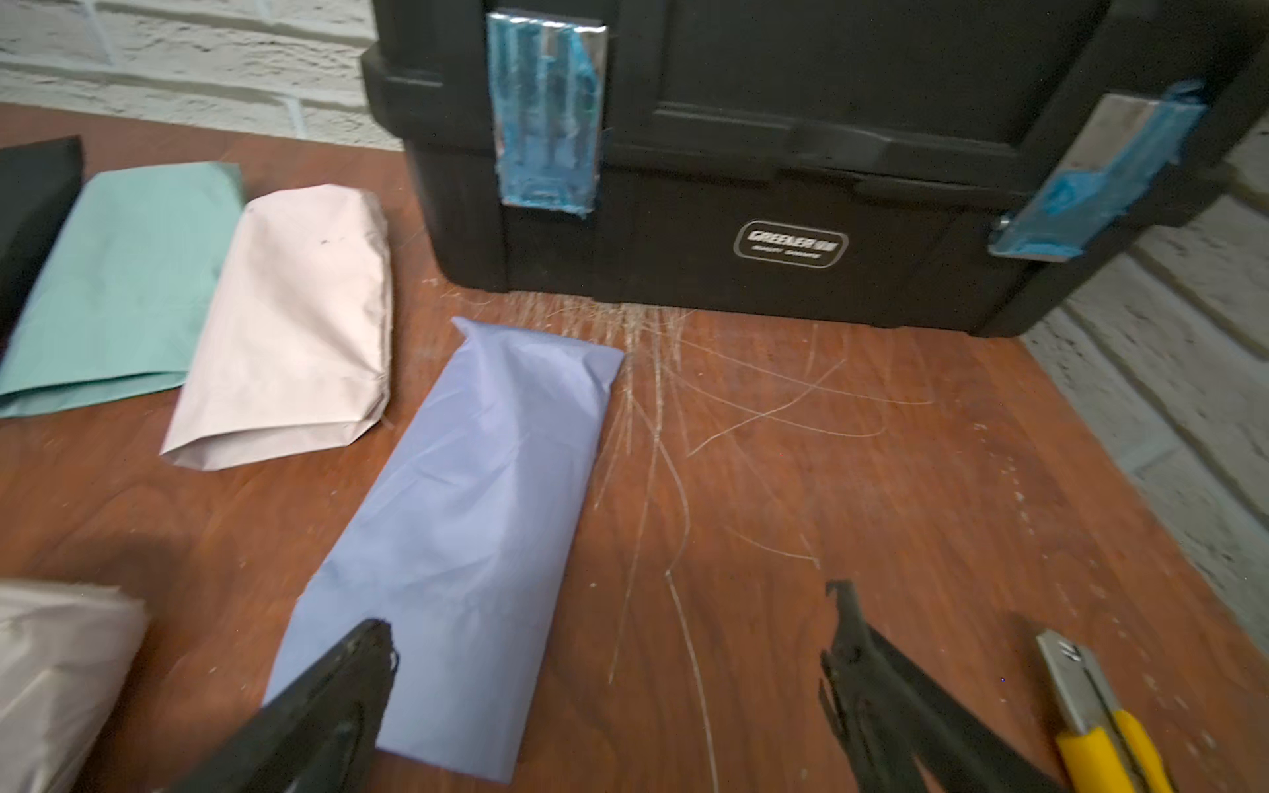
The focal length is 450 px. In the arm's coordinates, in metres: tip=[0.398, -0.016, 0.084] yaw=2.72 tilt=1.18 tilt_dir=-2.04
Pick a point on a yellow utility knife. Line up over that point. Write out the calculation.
Yellow utility knife: pixel (1112, 758)
Going straight down, the gripper lands at: (596, 704)
Gap right in the image ≈ 0.174 m
Gap up in the image ≈ -0.013 m
Image right, in the arm's axes = (cos(yaw), sin(yaw)) = (cos(2.72), sin(2.72)) = (-0.912, 0.409)
Image up, in the arm's axes = (-sin(yaw), cos(yaw)) = (-0.409, -0.912)
Move = gap right · image right + gap up · image up = 0.174 · (-0.912, 0.409) + (-0.013) · (-0.409, -0.912) = (-0.153, 0.083) m
New position = tip + move = (0.398, -0.016) + (-0.153, 0.083) = (0.245, 0.067) m
Length of the move = √((-0.153)² + 0.083²) = 0.174 m
Already lined up (within 0.02 m)? 0.174 ≥ 0.02, so no
